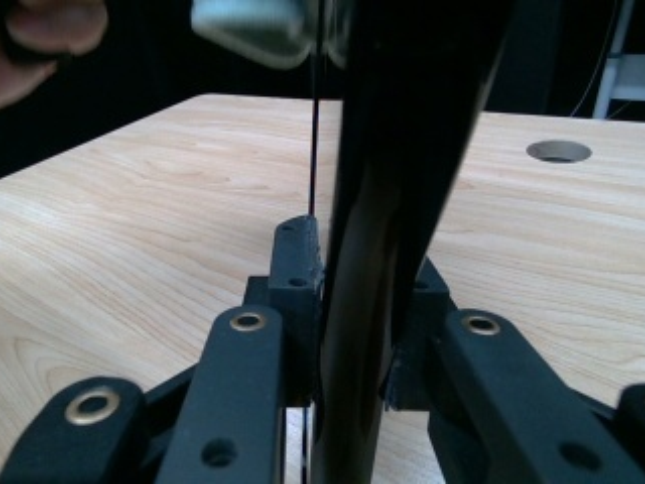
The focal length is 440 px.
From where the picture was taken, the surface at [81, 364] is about 9.4 inches away.
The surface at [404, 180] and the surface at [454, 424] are 1.7 inches apart.
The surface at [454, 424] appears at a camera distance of 2.8 inches.
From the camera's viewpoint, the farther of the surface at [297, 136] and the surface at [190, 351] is the surface at [297, 136].
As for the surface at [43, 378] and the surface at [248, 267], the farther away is the surface at [248, 267].
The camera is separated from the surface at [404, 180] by 2.2 inches.
